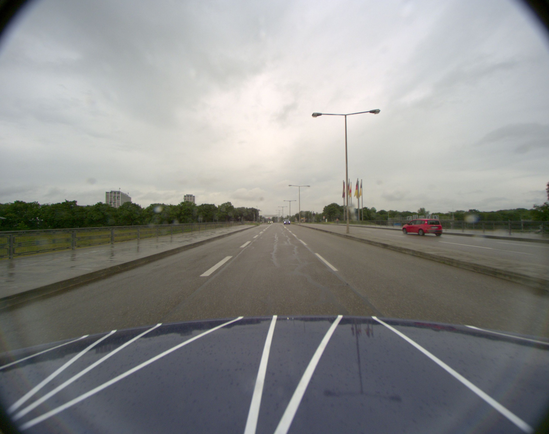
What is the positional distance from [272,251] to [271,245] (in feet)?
6.98

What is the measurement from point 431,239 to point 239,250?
580 inches

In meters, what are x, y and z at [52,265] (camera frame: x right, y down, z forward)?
(-8.02, 1.67, 6.93)

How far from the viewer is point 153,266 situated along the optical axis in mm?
7566

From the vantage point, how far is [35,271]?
613 cm

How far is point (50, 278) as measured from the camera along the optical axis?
5.49 m

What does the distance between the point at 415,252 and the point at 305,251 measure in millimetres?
4644

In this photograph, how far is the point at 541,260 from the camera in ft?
23.9

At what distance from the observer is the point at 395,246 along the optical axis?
30.0 ft

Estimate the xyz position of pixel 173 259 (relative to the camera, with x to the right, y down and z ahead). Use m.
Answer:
(-4.66, 1.85, 8.84)

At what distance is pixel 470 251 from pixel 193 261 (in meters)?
13.0

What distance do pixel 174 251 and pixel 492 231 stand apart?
2877cm

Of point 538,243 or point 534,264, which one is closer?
point 534,264

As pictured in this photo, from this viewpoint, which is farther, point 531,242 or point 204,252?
point 531,242

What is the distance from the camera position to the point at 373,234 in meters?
19.2

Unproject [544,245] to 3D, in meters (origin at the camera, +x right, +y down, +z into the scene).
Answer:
(17.25, 1.67, 12.37)

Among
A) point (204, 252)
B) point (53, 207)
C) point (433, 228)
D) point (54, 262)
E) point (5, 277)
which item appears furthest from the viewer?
point (53, 207)

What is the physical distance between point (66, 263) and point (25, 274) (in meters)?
1.50

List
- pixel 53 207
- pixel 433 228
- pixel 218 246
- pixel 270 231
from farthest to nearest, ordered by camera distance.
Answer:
pixel 53 207 > pixel 270 231 > pixel 433 228 > pixel 218 246

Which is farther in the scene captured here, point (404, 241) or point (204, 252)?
point (404, 241)

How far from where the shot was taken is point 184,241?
14077 mm

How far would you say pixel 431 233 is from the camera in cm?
1597

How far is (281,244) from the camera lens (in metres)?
12.9
